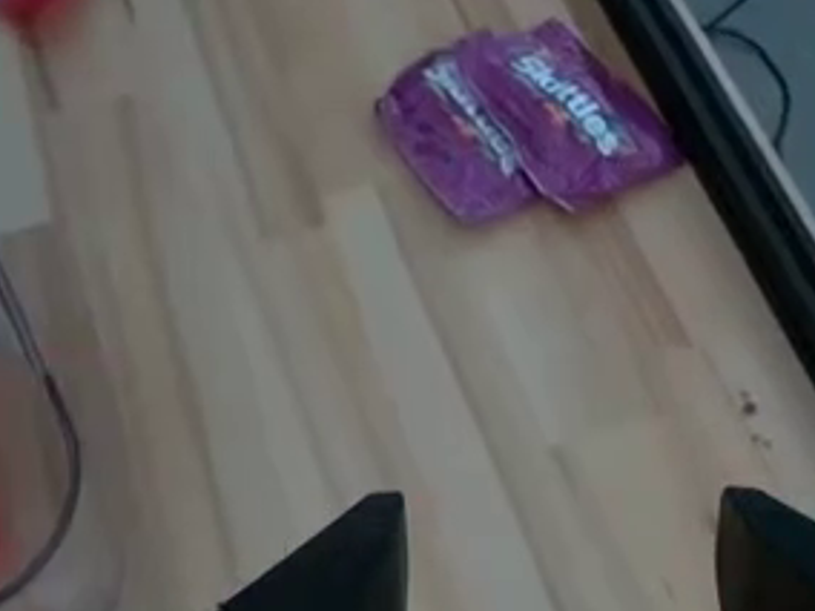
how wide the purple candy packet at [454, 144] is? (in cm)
To fit around the purple candy packet at [454, 144], the fingers should spread 3.8 centimetres.
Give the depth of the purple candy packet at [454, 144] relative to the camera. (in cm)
The photo places the purple candy packet at [454, 144] at a depth of 37.5 centimetres.
